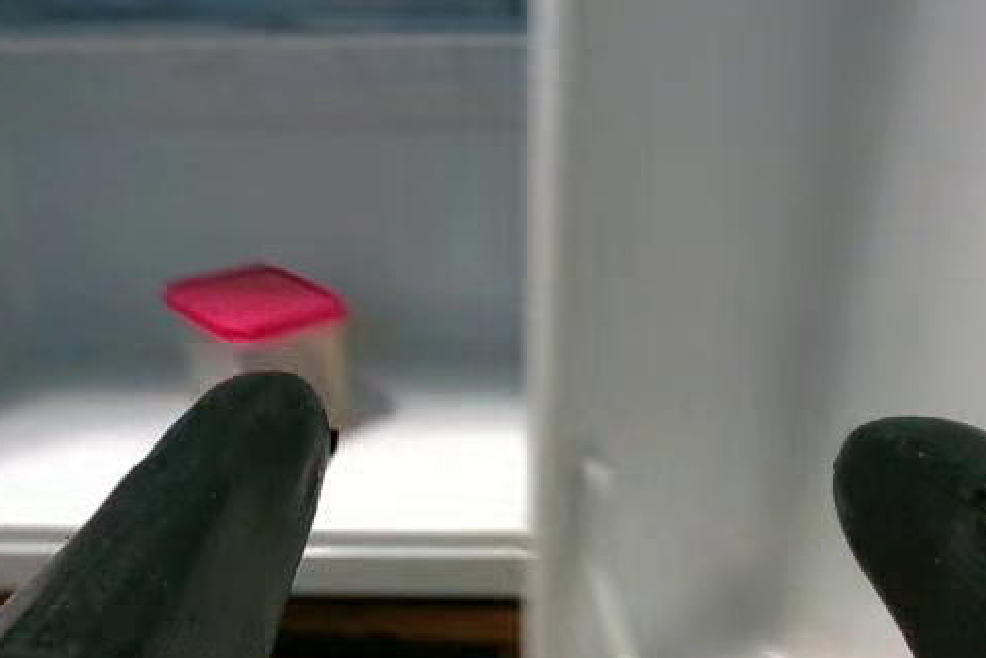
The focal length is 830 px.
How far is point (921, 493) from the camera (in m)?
0.084
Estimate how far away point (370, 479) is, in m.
0.363
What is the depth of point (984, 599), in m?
0.073
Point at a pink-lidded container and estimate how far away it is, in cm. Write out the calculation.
Location: (256, 315)
Opposite edges: (168, 304), (343, 359)
Size in the image = √((343 - 168)² + (359 - 304)²) = 183 px
True size ≈ 8.3 cm
Distance = focal length · true size / size in the image = 830 · 8.3 / 183 = 37.6 cm
